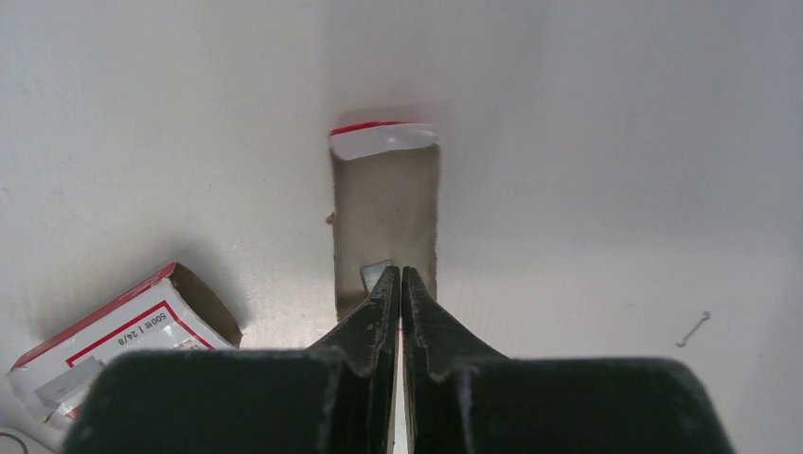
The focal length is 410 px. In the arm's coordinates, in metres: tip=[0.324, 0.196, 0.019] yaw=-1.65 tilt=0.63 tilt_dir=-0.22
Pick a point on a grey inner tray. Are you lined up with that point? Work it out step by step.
Grey inner tray: pixel (383, 203)
Spot straight below the gripper: (396, 261)
Offset right in the picture ≈ -0.005 m
Offset up in the picture ≈ 0.024 m
Picture right, in the arm's axes = (cos(yaw), sin(yaw)) = (cos(-1.65), sin(-1.65)) = (-0.079, -0.997)
Picture up, in the arm's axes = (-sin(yaw), cos(yaw)) = (0.997, -0.079)
Move = offset right · picture right + offset up · picture up = -0.005 · (-0.079, -0.997) + 0.024 · (0.997, -0.079) = (0.024, 0.003) m
Goal = tip + move = (0.324, 0.196) + (0.024, 0.003) = (0.348, 0.199) m
Length of the move = √(0.024² + 0.003²) = 0.024 m
Lined up (within 0.02 m)? 0.024 ≥ 0.02, so no
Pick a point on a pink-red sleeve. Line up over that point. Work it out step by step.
Pink-red sleeve: pixel (123, 331)
Spot straight below the gripper: (396, 261)
Offset right in the picture ≈ -0.096 m
Offset up in the picture ≈ -0.016 m
Picture right, in the arm's axes = (cos(yaw), sin(yaw)) = (cos(-1.65), sin(-1.65)) = (-0.079, -0.997)
Picture up, in the arm's axes = (-sin(yaw), cos(yaw)) = (0.997, -0.079)
Move = offset right · picture right + offset up · picture up = -0.096 · (-0.079, -0.997) + (-0.016) · (0.997, -0.079) = (-0.008, 0.097) m
Goal = tip + move = (0.324, 0.196) + (-0.008, 0.097) = (0.316, 0.293) m
Length of the move = √((-0.008)² + 0.097²) = 0.097 m
Lined up already (within 0.02 m)? 0.097 ≥ 0.02, so no
